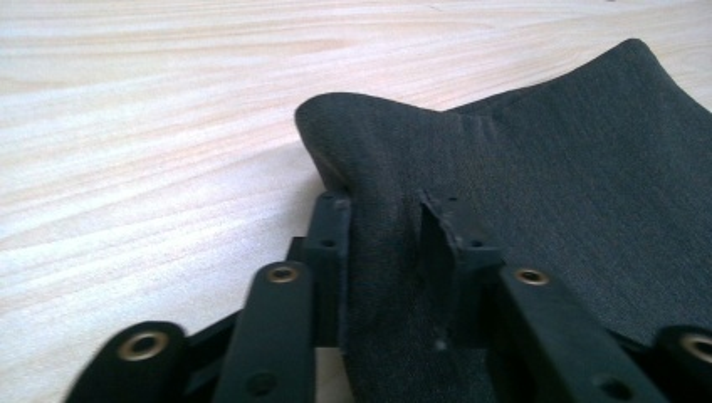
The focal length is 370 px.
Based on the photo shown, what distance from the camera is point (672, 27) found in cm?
25.1

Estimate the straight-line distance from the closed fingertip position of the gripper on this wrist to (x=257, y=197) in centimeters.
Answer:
4.9

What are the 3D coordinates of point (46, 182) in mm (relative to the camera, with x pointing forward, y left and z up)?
(122, 105, 7)

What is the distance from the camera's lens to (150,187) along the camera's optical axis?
12.8cm

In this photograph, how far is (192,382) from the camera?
2.38 inches

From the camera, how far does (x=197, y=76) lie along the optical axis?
155mm

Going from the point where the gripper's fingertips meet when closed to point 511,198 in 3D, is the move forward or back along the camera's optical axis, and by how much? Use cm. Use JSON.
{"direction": "forward", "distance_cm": 4.6}

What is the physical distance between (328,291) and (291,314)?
17mm

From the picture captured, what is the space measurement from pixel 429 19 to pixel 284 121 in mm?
112

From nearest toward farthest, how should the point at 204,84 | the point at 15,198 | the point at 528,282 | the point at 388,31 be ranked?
the point at 528,282
the point at 15,198
the point at 204,84
the point at 388,31

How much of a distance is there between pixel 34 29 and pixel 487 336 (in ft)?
0.668

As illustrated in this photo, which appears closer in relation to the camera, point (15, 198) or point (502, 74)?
point (15, 198)

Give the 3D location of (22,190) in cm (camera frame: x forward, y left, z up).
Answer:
(11.9, 11.0, 0.4)

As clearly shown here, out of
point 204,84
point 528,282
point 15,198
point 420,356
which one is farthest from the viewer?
point 204,84

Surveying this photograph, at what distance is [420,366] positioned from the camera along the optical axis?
93 millimetres

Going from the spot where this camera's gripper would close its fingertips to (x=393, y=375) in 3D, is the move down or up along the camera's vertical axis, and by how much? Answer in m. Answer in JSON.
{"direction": "down", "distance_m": 0.048}

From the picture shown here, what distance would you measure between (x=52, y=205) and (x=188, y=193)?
4.2 centimetres

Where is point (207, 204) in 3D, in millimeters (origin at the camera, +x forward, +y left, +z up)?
(130, 53, -1)

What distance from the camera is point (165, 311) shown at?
0.111 m

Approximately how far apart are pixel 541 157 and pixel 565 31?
0.109 m

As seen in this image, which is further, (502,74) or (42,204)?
(502,74)

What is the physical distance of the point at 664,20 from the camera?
0.253 m

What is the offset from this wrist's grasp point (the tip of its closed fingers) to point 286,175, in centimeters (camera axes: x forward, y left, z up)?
(3.3, 3.2, 0.5)

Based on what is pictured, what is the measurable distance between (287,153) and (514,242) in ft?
0.310

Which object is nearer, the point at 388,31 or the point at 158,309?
the point at 158,309

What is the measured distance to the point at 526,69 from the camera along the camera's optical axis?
20.0 cm

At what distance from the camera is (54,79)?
0.141 metres
